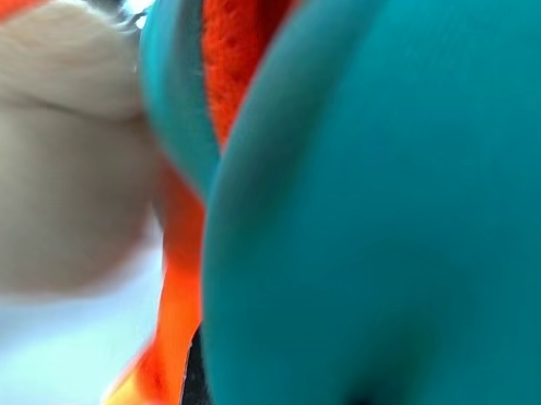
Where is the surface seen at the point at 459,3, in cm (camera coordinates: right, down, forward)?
(2.5, -2.6, 5.7)

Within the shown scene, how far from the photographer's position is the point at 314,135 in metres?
0.062

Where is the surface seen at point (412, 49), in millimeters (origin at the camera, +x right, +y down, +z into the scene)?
(19, -20, 58)

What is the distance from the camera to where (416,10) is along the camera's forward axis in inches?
2.26

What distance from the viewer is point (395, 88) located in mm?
59

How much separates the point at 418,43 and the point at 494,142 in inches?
0.65

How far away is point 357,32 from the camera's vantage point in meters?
0.059

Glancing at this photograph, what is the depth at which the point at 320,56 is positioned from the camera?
0.062 m

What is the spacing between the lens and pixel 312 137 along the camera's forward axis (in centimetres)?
6.2

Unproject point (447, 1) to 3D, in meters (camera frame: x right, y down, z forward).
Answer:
(0.023, -0.026, 0.057)

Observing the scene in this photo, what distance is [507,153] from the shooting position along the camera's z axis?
5.8 cm

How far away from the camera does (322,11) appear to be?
6.3cm

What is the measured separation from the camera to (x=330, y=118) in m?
0.061
